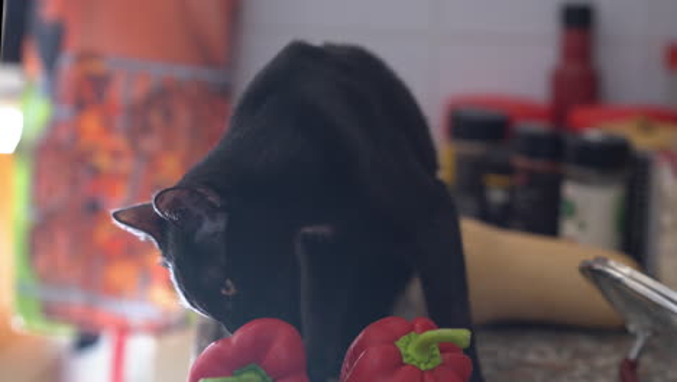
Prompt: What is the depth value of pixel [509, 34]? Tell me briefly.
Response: 44.0 inches or so.

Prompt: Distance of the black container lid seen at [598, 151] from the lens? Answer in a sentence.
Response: I'd say 44.0 inches.

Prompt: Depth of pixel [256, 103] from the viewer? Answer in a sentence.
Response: Pixel [256, 103] sits about 30.6 inches away.

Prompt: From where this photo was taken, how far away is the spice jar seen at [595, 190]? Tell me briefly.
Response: Roughly 45.0 inches.

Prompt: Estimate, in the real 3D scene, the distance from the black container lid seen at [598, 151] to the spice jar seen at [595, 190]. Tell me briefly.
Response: Somewhere around 1.8 inches.

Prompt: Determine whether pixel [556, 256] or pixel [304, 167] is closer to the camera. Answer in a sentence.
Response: The nearer one is pixel [304, 167].

